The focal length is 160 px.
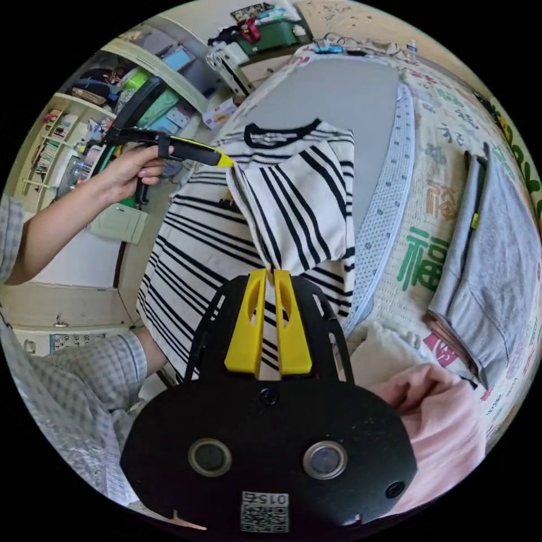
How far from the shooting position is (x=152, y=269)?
728 mm

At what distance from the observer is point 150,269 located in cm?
73.7

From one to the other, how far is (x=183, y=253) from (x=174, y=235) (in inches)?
5.73

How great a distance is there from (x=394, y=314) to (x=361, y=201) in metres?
0.302

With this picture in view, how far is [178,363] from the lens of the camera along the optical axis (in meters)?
0.557

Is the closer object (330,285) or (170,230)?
(330,285)

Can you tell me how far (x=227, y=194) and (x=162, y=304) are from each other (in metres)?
0.569

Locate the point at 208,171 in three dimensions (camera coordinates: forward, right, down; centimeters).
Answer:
(63.1, -30.1, -51.2)

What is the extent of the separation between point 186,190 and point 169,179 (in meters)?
2.559

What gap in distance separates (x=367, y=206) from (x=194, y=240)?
61.9 cm

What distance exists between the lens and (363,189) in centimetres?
34.6

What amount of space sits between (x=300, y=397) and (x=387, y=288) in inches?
15.90

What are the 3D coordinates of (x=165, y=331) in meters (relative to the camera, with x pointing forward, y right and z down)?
(0.617, -0.489, 0.245)

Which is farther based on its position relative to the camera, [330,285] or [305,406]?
[330,285]

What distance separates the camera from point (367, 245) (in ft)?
1.133

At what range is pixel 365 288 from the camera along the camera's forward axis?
35.4 cm

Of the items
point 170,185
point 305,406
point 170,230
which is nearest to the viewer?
point 305,406

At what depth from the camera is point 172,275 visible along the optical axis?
0.634 metres

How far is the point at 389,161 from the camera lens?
0.321 metres

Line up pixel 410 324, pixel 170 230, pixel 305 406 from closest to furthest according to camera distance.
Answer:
1. pixel 305 406
2. pixel 410 324
3. pixel 170 230

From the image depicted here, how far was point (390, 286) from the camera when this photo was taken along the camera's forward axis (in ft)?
1.087

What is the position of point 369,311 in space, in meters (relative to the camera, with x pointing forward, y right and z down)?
(0.351, 0.248, 0.085)
